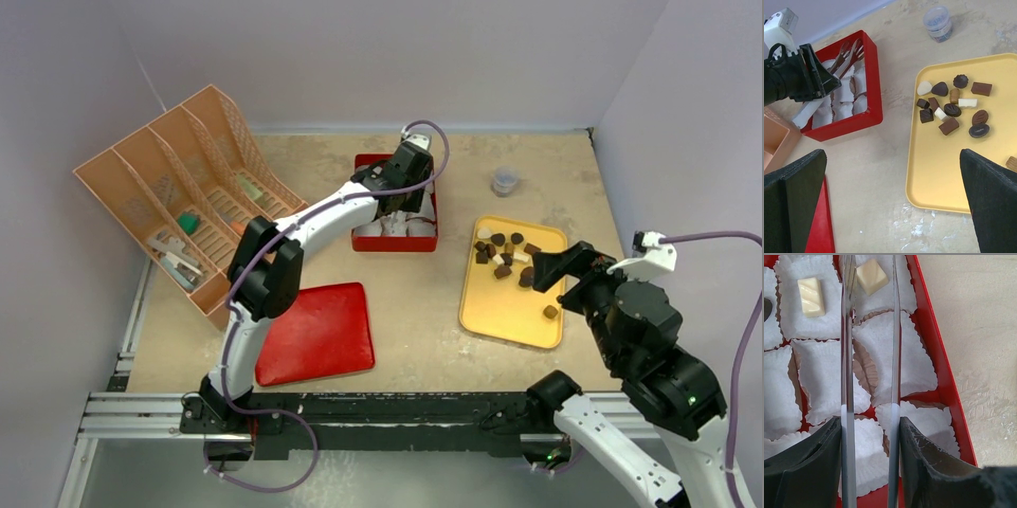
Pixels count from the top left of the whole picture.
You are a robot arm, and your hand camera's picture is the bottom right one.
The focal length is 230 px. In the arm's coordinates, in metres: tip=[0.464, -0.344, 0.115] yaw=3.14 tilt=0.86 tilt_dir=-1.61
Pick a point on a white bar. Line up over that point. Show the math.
White bar: at (812, 296)
Going straight down, the gripper lands at: (872, 411)
Offset right in the picture: about -0.058 m
Offset up in the picture: about 0.110 m
Picture right, in the arm's axes = (cos(yaw), sin(yaw)) = (cos(3.14), sin(3.14)) = (-1.000, 0.002)
Picture up, in the arm's axes = (-sin(yaw), cos(yaw)) = (-0.002, -1.000)
Move = offset right * picture right + offset up * picture up = -0.058 * (-1.000, 0.002) + 0.110 * (-0.002, -1.000) = (0.058, -0.110) m
Target = tip + move = (0.464, -0.344) + (0.058, -0.110) = (0.522, -0.454) m
Length of the move = sqrt(0.058^2 + (-0.110)^2) = 0.124 m
Lined up to begin with (within 0.02 m)? 0.124 >= 0.02, so no
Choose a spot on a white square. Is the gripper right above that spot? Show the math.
White square: at (871, 276)
Going straight down, the gripper lands at: (872, 411)
Offset right in the picture: about -0.001 m
Offset up in the picture: about 0.132 m
Picture right, in the arm's axes = (cos(yaw), sin(yaw)) = (cos(3.14), sin(3.14)) = (-1.000, 0.002)
Picture up, in the arm's axes = (-sin(yaw), cos(yaw)) = (-0.002, -1.000)
Move = offset right * picture right + offset up * picture up = -0.001 * (-1.000, 0.002) + 0.132 * (-0.002, -1.000) = (0.001, -0.132) m
Target = tip + move = (0.464, -0.344) + (0.001, -0.132) = (0.465, -0.476) m
Length of the move = sqrt(0.001^2 + (-0.132)^2) = 0.132 m
Lined up (within 0.02 m)? 0.132 >= 0.02, so no
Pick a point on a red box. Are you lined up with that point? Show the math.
Red box: at (941, 359)
Going straight down, the gripper lands at: (872, 411)
Offset right in the picture: about 0.059 m
Offset up in the picture: about 0.046 m
Picture right, in the arm's axes = (cos(yaw), sin(yaw)) = (cos(3.14), sin(3.14)) = (-1.000, 0.002)
Picture up, in the arm's axes = (-sin(yaw), cos(yaw)) = (-0.002, -1.000)
Move = offset right * picture right + offset up * picture up = 0.059 * (-1.000, 0.002) + 0.046 * (-0.002, -1.000) = (-0.059, -0.046) m
Target = tip + move = (0.464, -0.344) + (-0.059, -0.046) = (0.405, -0.390) m
Length of the move = sqrt((-0.059)^2 + (-0.046)^2) = 0.075 m
Lined up (within 0.02 m)? 0.075 >= 0.02, so no
